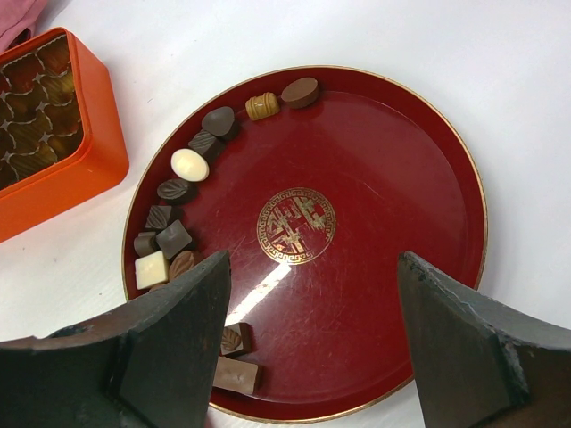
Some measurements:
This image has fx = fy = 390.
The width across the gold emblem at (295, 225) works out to seven centimetres.
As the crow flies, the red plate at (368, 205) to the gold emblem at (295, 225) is six centimetres.
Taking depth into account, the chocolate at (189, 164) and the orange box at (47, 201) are fifteen centimetres apart.
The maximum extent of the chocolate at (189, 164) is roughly four centimetres.
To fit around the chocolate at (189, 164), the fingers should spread three centimetres.
